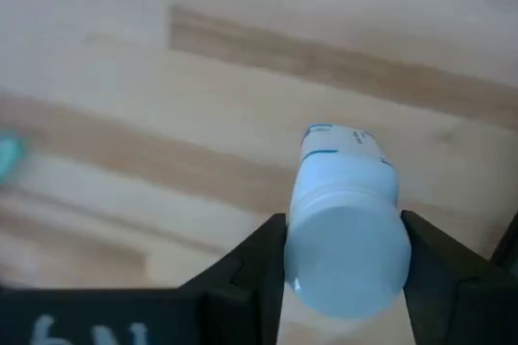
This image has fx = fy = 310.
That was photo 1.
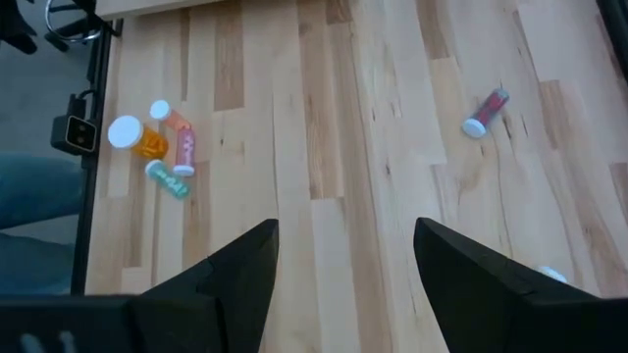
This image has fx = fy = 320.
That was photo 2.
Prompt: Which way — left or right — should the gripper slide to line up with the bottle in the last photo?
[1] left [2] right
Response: [1]

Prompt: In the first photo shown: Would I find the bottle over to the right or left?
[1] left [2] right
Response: [2]

